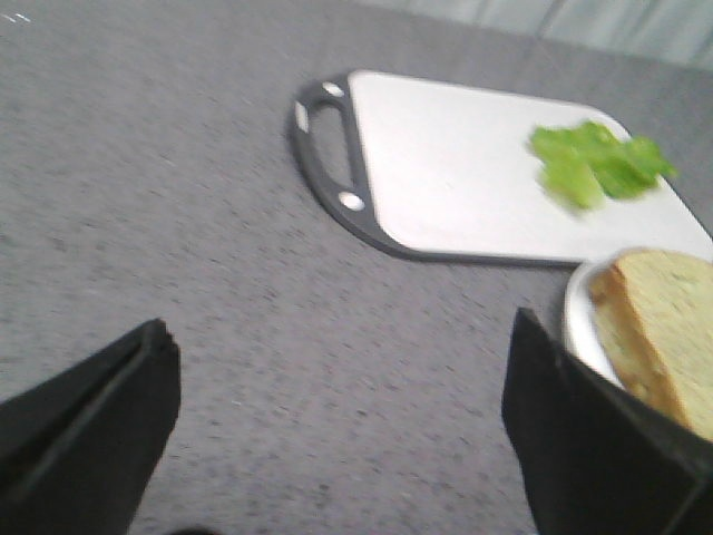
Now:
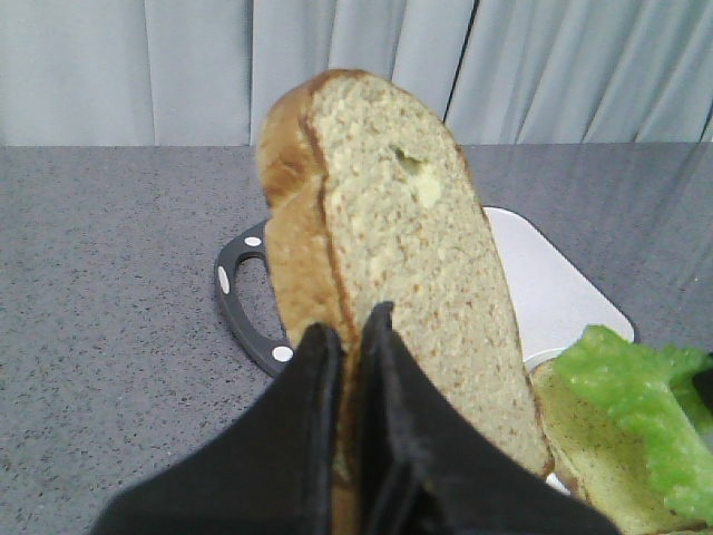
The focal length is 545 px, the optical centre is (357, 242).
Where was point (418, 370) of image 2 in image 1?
on the gripper
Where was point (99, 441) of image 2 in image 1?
[158, 243]
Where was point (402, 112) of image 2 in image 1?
moved
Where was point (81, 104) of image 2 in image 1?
out of view
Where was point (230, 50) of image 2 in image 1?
out of view
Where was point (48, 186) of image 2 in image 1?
out of view
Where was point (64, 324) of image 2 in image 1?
[132, 128]
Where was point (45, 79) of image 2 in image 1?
out of view
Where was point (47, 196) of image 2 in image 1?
[126, 3]
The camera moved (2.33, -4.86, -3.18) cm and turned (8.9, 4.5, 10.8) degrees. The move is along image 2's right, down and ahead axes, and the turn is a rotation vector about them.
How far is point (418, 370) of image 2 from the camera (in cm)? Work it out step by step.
Same point in image 1: it moves with the camera, so can't triangulate
Depth ≈ 9.5 cm
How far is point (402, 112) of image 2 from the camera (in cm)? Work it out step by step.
Same point in image 1: it moved, so can't triangulate
Depth ≈ 15.8 cm
